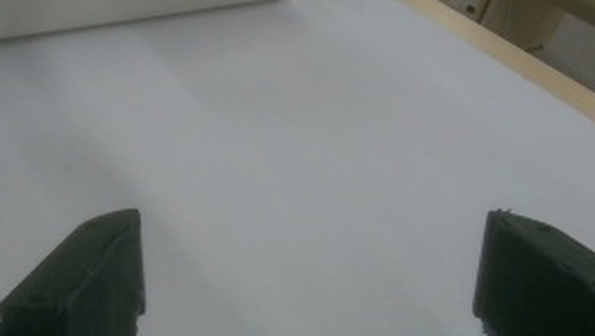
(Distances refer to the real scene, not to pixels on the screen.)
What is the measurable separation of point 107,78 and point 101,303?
10.58 inches

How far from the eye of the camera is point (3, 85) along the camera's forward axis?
0.948 feet

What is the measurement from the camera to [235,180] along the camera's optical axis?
26.6 cm

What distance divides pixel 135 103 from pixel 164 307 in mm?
146

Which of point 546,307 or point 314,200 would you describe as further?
point 314,200

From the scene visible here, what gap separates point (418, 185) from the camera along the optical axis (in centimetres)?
29.4

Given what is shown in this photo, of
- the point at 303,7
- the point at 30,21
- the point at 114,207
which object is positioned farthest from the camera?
the point at 303,7

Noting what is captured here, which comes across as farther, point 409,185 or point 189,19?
point 189,19

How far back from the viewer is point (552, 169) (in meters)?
0.330

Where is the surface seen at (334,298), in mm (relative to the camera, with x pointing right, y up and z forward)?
(17, -59, 222)

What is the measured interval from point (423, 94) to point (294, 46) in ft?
0.341

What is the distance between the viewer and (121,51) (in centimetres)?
33.8

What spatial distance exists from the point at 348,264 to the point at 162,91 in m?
0.164

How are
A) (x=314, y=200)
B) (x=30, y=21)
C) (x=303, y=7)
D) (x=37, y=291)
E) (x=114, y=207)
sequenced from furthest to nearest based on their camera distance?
1. (x=303, y=7)
2. (x=30, y=21)
3. (x=314, y=200)
4. (x=114, y=207)
5. (x=37, y=291)

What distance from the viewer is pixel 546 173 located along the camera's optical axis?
12.79 inches

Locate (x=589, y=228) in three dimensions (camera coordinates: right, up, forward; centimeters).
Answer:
(16.8, -3.5, 29.3)

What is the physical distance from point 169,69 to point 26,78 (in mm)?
89

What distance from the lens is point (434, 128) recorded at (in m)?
0.342

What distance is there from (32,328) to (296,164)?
0.228m

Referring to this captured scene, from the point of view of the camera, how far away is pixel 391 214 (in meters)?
0.270

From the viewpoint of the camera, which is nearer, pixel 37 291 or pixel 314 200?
pixel 37 291

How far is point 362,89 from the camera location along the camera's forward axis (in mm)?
361

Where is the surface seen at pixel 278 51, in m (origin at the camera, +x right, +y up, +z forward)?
(-0.015, 0.087, 0.379)
